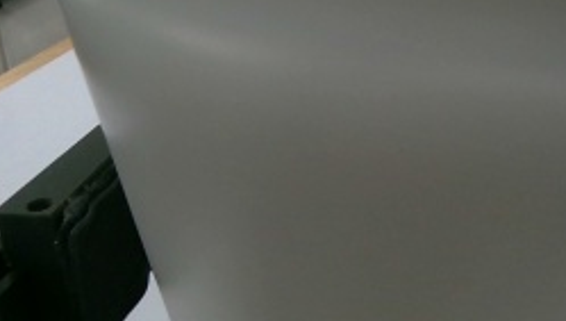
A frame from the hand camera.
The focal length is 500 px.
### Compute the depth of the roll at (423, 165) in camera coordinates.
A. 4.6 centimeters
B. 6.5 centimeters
A. 4.6 centimeters

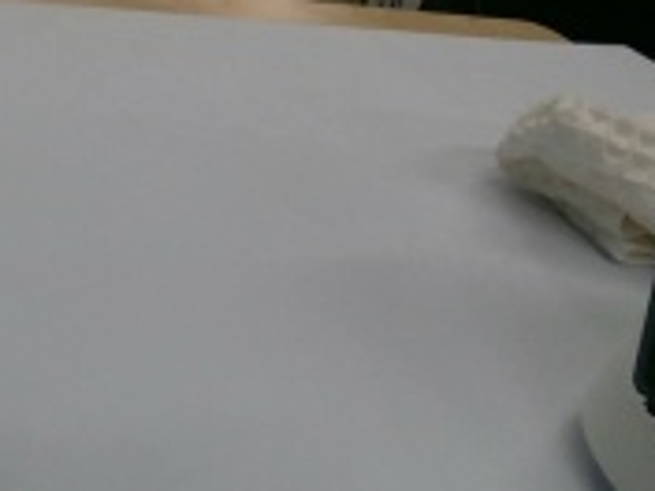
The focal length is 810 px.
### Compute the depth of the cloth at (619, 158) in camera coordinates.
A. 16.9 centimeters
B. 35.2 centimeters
B. 35.2 centimeters

